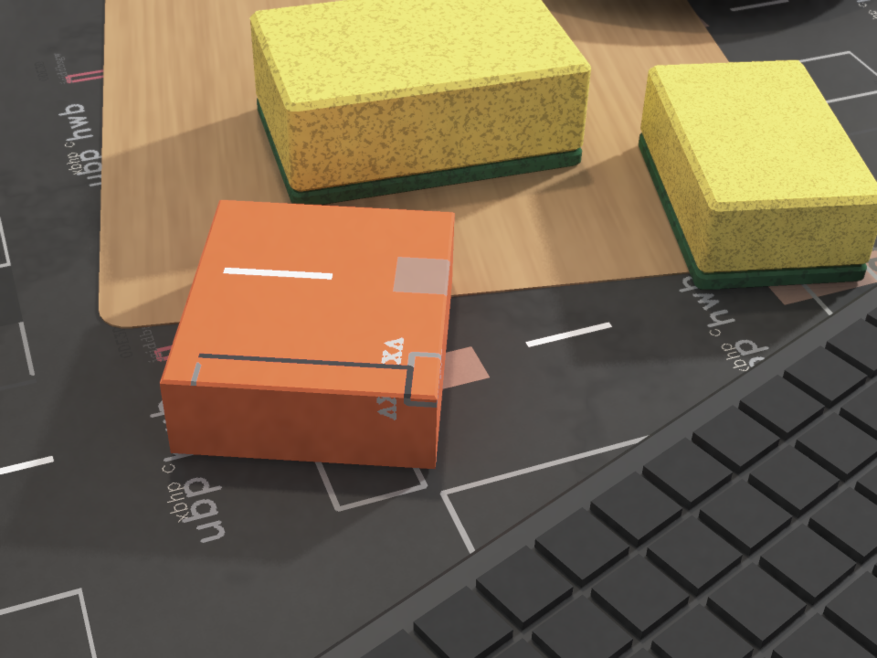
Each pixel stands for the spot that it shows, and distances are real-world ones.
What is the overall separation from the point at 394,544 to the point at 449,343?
3.12 inches

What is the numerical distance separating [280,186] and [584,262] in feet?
0.356

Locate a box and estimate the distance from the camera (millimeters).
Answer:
(313, 336), 357 millimeters

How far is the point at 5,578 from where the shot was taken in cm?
32.9

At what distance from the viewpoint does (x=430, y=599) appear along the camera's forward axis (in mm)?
309

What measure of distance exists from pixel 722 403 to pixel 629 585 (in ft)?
0.237

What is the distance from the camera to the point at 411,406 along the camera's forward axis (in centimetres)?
34.3

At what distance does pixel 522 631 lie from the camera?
303 millimetres

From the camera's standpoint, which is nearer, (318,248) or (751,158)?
(318,248)

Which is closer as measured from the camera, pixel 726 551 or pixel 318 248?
pixel 726 551

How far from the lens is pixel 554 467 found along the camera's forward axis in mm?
361

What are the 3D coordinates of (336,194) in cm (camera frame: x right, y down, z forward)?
(-3.4, -4.5, 44.7)

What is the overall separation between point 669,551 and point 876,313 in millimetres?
115

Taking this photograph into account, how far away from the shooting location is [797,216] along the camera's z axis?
0.402 m

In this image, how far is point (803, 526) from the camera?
324mm

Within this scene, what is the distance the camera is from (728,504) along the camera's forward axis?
329 mm

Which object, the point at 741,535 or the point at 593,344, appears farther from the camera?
the point at 593,344

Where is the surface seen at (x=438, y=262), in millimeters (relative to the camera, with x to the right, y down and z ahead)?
(0, -19, 382)
